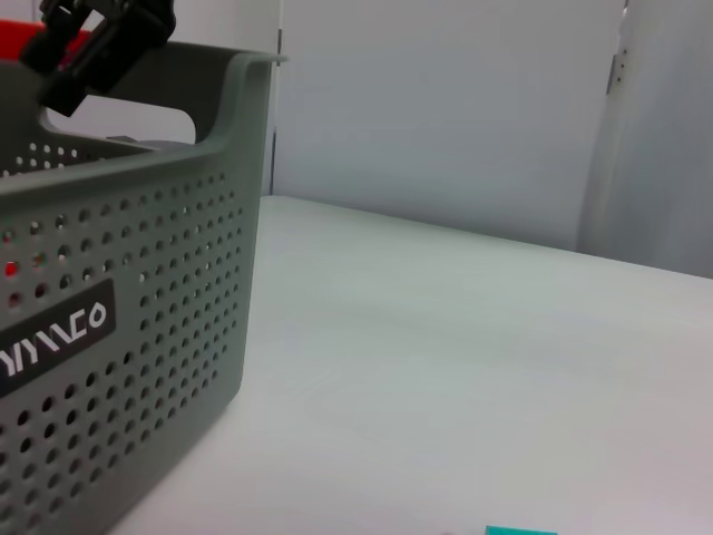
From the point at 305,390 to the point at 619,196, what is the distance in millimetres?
523

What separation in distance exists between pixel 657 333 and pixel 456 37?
1.353 feet

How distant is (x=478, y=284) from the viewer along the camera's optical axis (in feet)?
2.076

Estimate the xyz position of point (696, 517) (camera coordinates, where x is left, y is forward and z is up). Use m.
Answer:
(-0.171, 0.336, -0.121)

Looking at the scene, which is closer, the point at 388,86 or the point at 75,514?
the point at 75,514

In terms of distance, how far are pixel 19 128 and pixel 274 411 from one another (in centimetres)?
24.1

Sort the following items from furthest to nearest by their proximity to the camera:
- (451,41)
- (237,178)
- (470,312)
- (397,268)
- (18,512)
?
(451,41), (397,268), (470,312), (237,178), (18,512)

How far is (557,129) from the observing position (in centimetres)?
77.9

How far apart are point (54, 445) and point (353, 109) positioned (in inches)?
26.37

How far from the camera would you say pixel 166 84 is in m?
0.392

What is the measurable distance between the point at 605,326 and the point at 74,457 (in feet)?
1.462

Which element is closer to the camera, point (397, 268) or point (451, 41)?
point (397, 268)

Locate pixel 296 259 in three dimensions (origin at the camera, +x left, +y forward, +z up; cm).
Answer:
(5.0, 65.1, 1.3)

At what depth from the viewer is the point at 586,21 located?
0.742 metres

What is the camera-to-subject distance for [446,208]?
84.2 centimetres

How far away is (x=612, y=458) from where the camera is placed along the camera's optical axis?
0.378m

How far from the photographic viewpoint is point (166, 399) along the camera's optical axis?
29.9 centimetres

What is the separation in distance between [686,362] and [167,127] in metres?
0.525

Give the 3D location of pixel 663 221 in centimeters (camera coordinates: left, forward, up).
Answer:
(-35.7, 77.8, 5.8)

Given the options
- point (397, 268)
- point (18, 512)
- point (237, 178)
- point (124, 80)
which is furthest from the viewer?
point (397, 268)

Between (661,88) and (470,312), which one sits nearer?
(470,312)

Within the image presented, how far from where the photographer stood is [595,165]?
2.556 feet

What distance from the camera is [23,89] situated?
1.392 feet
